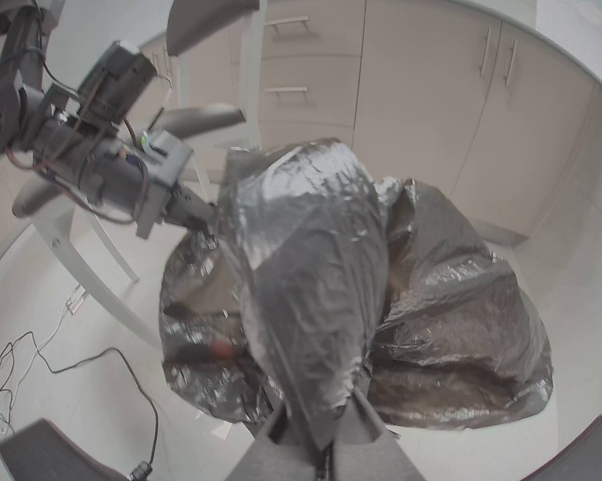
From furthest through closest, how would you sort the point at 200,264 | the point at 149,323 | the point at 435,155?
the point at 435,155, the point at 149,323, the point at 200,264

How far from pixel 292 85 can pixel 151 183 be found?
0.658 meters

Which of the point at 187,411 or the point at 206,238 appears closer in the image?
the point at 206,238

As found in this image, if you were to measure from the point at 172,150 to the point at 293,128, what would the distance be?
63.7cm

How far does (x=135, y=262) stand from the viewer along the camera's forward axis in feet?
2.146

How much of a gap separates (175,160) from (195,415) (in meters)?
0.465

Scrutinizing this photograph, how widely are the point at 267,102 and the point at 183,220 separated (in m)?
0.666

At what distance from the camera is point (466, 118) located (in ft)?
1.456

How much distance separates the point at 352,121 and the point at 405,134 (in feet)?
0.567

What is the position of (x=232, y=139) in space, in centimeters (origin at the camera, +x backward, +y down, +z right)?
(-32.8, -17.4, -12.0)

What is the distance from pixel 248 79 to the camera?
0.295 meters

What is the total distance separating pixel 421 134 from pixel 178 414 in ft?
3.191

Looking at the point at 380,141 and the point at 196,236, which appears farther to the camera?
the point at 380,141

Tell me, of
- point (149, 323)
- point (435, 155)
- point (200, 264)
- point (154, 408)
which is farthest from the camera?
point (435, 155)

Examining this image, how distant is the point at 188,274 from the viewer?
0.180m

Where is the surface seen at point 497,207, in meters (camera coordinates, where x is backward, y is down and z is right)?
(-0.544, -0.140, 0.705)

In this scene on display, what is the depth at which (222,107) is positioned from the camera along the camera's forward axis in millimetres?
317

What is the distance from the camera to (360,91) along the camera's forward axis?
0.532 metres

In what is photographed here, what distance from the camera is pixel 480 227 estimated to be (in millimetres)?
659

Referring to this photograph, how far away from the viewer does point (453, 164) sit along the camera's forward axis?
545 millimetres

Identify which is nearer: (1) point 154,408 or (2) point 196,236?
(2) point 196,236

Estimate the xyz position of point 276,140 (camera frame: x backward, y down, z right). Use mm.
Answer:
(-743, -383, -98)

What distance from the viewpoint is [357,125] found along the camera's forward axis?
1.976 feet
